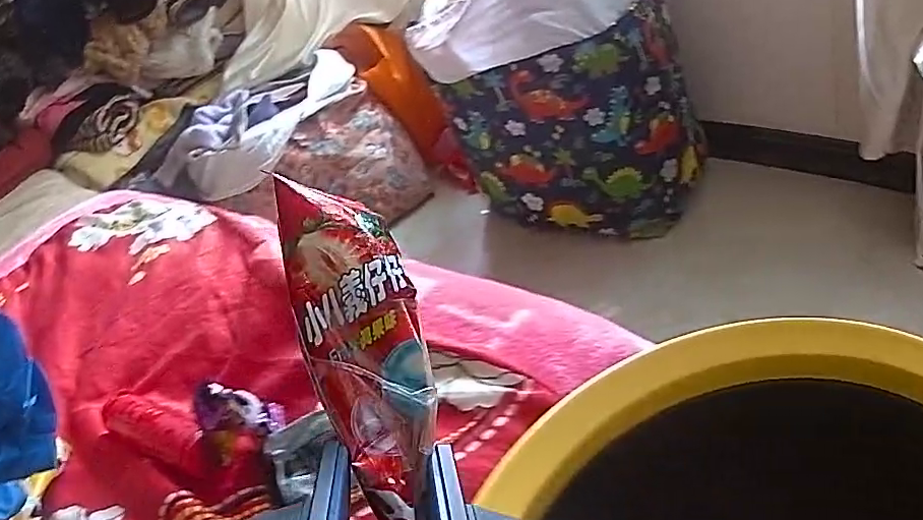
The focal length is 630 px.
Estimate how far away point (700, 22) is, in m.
1.146
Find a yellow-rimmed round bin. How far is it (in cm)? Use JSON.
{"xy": [846, 474], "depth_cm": 23.4}
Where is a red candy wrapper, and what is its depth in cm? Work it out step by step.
Position in the image: (366, 354)
Edge pixels: (314, 385), (429, 360)
Size in pixels = √((429 - 314)² + (385 - 360)²) = 118 px
Real size ≈ 2.4 cm
Distance = focal length · real size / size in pixels = 630 · 2.4 / 118 = 12.8 cm
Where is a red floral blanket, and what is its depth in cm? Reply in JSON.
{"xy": [157, 277], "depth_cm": 50.3}
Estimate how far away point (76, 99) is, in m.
1.589
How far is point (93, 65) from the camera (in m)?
1.560
